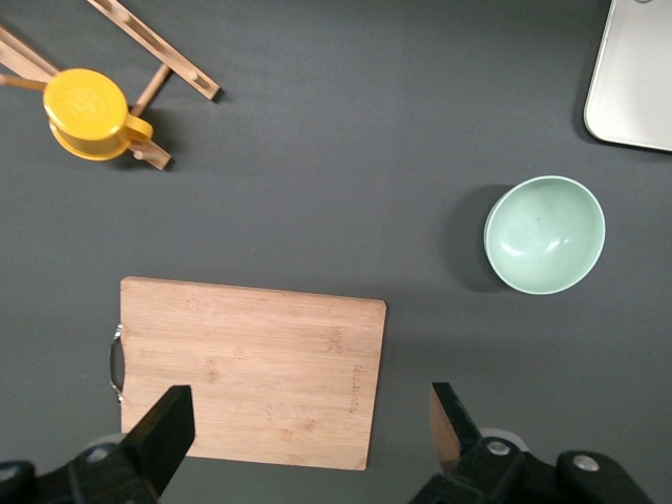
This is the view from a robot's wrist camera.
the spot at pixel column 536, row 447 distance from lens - 22.2 inches.
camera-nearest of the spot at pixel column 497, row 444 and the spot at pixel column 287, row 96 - The spot at pixel column 497, row 444.
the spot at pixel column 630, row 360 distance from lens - 21.3 inches.
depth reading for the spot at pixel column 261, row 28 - 18.2 inches.
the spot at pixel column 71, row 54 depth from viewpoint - 18.2 inches.
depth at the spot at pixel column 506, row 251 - 19.7 inches.
